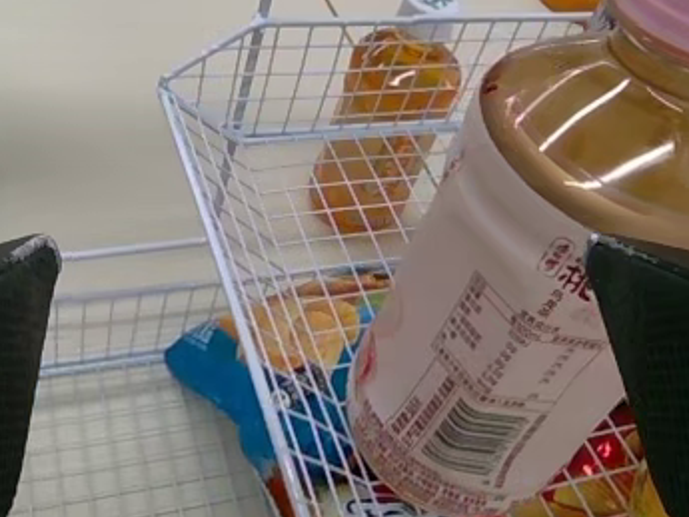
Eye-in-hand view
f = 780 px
Prompt: camera to the spot at 126,512 distance pls
(A) 28.2 inches
(B) 13.7 inches
Response: (B)

Prompt: Can you tell me which is farther away, the spot at 662,8 or the spot at 364,352?
(A) the spot at 364,352
(B) the spot at 662,8
Response: (A)

Prompt: In terms of distance from the camera, by what margin does the spot at 194,480 exceed the spot at 534,354?
(A) 13.3 inches
(B) 8.0 inches
(C) 22.3 inches
Response: (B)

Prompt: The spot at 552,232 or the spot at 192,342, which one's closer?
(A) the spot at 552,232
(B) the spot at 192,342
Response: (A)

Prompt: Determine the distance from the spot at 192,342 to the spot at 194,480.
(A) 1.3 inches
(B) 2.5 inches
(C) 4.8 inches
(D) 9.3 inches
Response: (B)

